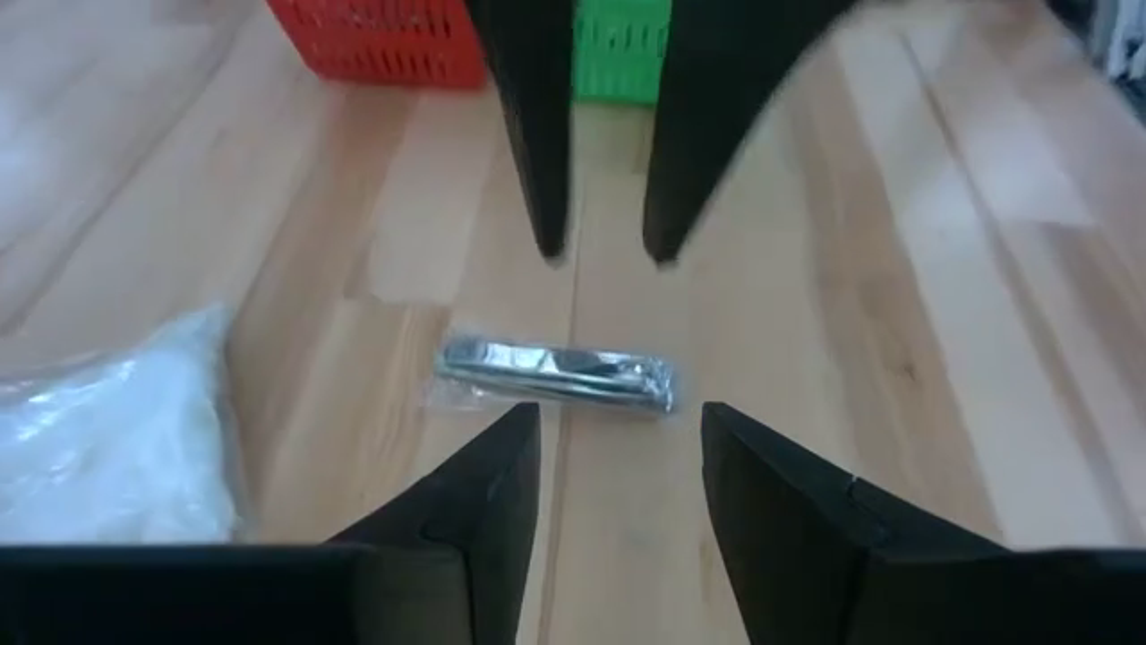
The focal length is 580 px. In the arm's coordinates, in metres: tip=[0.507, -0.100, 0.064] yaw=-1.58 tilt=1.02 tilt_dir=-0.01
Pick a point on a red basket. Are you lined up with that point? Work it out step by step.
Red basket: pixel (367, 42)
Where the gripper would land if it went straight down: (614, 552)
Gap right in the image: about -0.110 m
Gap up in the image: about 0.225 m
Image right, in the arm's axes = (cos(yaw), sin(yaw)) = (cos(-1.58), sin(-1.58)) = (-0.009, -1.000)
Image up, in the arm's axes = (-sin(yaw), cos(yaw)) = (1.000, -0.009)
Move = gap right * image right + gap up * image up = -0.110 * (-0.009, -1.000) + 0.225 * (1.000, -0.009) = (0.226, 0.108) m
Goal = tip + move = (0.507, -0.100) + (0.226, 0.108) = (0.733, 0.008) m
Distance to move = sqrt(0.226^2 + 0.108^2) = 0.250 m
Lined up (within 0.02 m)? 0.250 >= 0.02, so no
